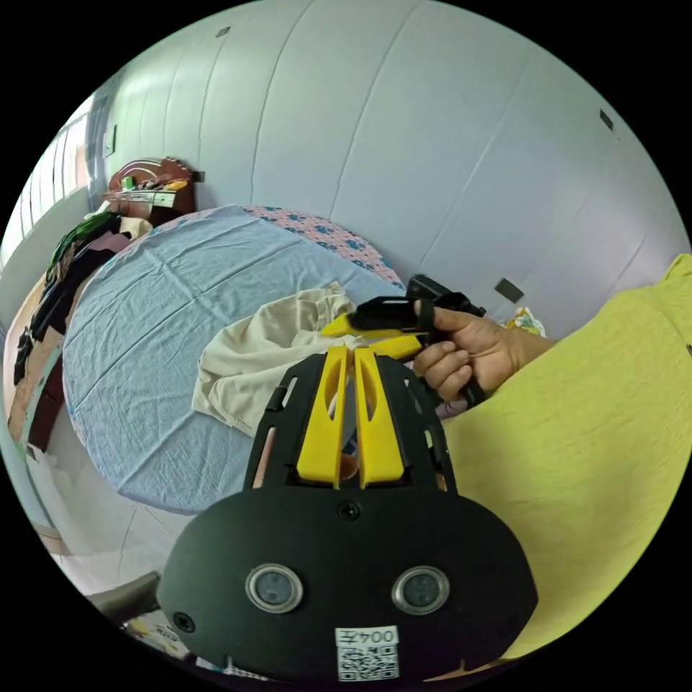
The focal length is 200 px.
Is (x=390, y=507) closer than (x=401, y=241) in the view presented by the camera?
Yes

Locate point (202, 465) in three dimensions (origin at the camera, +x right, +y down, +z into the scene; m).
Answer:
(-0.341, 0.262, 0.350)

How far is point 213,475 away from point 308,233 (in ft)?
3.949

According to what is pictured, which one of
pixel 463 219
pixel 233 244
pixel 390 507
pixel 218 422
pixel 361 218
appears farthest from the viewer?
pixel 361 218

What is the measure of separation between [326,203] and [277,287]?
0.875 metres

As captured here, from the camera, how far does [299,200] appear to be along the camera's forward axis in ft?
3.868

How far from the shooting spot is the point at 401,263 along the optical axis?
53.14 inches

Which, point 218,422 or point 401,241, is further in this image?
point 401,241

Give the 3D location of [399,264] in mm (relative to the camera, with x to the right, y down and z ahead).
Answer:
(358, -628, 1359)

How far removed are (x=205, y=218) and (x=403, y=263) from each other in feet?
4.447

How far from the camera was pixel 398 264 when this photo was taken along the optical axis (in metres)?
1.360

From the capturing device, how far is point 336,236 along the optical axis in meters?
1.120

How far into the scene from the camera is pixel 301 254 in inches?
35.58

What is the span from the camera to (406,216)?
3.578 ft

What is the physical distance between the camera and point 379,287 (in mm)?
905

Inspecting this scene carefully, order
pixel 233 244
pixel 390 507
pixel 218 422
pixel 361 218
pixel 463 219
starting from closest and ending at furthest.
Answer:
pixel 390 507
pixel 218 422
pixel 233 244
pixel 463 219
pixel 361 218

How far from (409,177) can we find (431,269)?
2.114ft

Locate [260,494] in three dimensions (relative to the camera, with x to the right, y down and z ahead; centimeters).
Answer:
(-2.7, 4.2, 4.8)

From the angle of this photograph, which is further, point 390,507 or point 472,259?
point 472,259

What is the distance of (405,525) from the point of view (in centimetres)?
4.2

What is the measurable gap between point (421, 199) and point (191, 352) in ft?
4.505

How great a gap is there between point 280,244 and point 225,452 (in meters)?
0.933

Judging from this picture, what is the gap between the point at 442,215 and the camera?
1.011 meters
